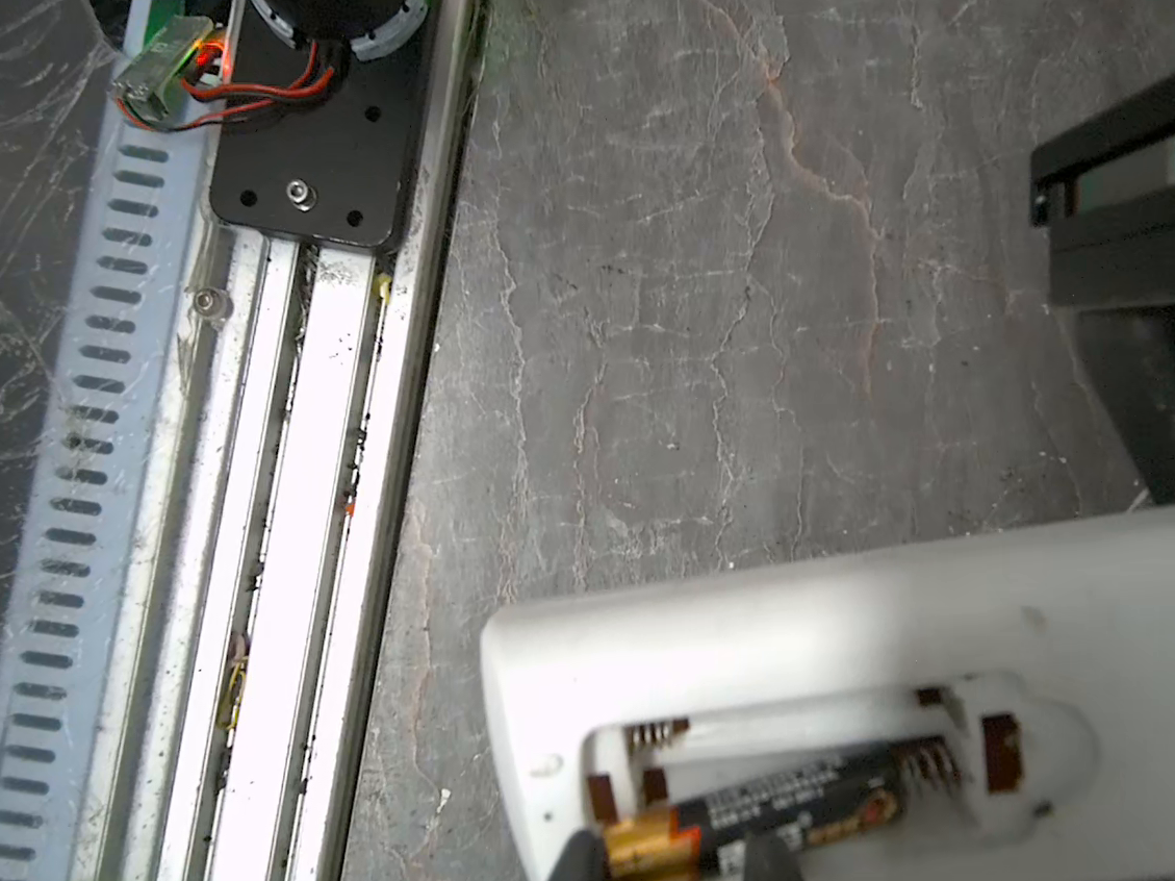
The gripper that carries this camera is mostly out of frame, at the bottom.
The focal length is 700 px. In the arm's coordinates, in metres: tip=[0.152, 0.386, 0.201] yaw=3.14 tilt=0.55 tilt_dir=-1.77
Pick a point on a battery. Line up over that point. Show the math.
Battery: pixel (835, 799)
Spot straight below the gripper: (667, 856)
Gap right in the picture ≈ 0.023 m
Gap up in the picture ≈ 0.007 m
Picture right, in the arm's axes = (cos(yaw), sin(yaw)) = (cos(3.14), sin(3.14)) = (-1.000, 0.002)
Picture up, in the arm's axes = (-sin(yaw), cos(yaw)) = (-0.002, -1.000)
Move = gap right * picture right + gap up * picture up = 0.023 * (-1.000, 0.002) + 0.007 * (-0.002, -1.000) = (-0.023, -0.007) m
Goal = tip + move = (0.152, 0.386) + (-0.023, -0.007) = (0.129, 0.379) m
Distance to move = sqrt((-0.023)^2 + (-0.007)^2) = 0.024 m
Lined up to begin with (within 0.02 m)? 0.024 >= 0.02, so no
